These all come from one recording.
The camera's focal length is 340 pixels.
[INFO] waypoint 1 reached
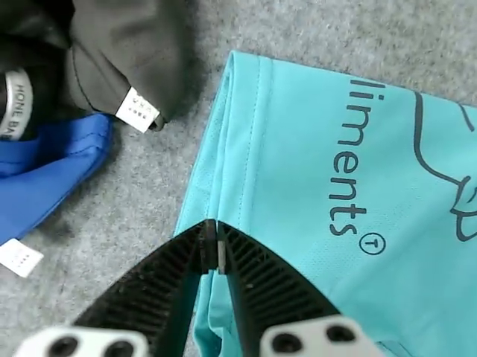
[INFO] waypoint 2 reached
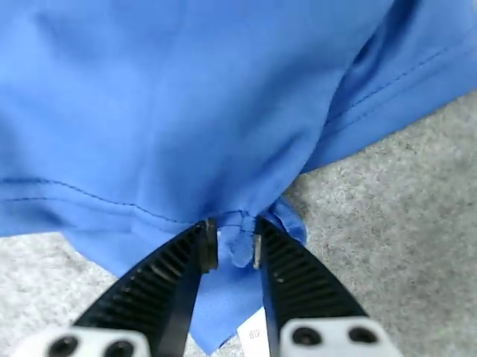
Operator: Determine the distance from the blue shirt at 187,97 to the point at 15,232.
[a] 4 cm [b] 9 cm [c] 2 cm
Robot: [b]
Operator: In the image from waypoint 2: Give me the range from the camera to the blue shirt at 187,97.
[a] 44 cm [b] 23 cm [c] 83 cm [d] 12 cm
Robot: [d]
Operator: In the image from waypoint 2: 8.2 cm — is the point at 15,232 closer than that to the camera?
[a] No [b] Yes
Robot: [a]
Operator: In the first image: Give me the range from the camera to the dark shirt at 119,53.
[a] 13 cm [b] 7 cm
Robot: [a]
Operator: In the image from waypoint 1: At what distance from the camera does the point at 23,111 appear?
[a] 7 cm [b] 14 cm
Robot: [b]
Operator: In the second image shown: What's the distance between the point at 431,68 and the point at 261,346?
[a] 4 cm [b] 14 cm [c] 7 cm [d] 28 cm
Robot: [b]
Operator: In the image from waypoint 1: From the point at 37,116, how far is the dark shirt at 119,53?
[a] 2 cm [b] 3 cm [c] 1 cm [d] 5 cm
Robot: [d]
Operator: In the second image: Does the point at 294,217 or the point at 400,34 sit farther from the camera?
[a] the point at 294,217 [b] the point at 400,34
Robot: [a]
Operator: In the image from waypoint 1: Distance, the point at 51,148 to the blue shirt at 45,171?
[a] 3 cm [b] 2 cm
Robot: [b]
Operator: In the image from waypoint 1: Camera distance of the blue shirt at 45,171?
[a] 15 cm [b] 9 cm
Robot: [a]
